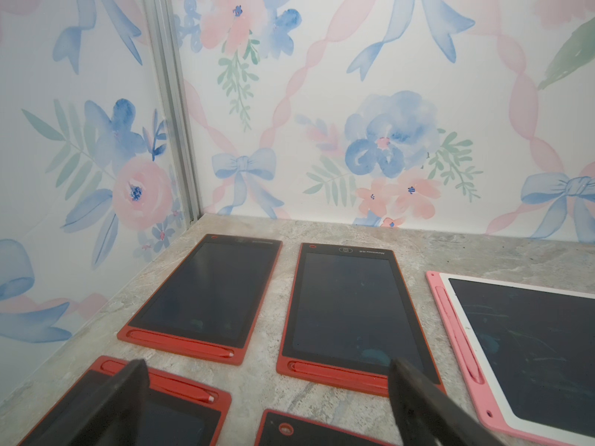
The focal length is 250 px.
Relative to the end effector, the red-framed writing tablet seen at column 285, row 429 falls on the right.
Aiming the end effector at the red-framed writing tablet seen at column 285, row 429 requires, in the camera image, a move down.
The axial distance from the jaws to the red-framed writing tablet seen at column 285, row 429 is 0.042 meters.
